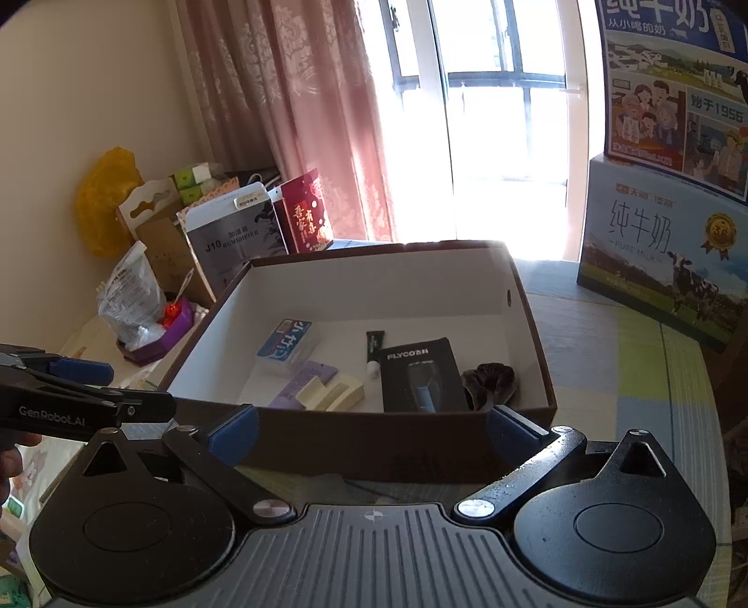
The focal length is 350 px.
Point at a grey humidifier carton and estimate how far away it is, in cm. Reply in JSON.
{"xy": [234, 239], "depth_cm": 47.1}
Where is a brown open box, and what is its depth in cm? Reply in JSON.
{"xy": [365, 440], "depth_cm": 25.4}
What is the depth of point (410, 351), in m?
0.376
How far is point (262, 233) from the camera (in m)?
0.487
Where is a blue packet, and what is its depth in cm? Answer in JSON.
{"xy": [285, 346], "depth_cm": 44.1}
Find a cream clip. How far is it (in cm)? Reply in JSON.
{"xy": [334, 393], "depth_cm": 37.6}
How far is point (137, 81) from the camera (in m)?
1.203
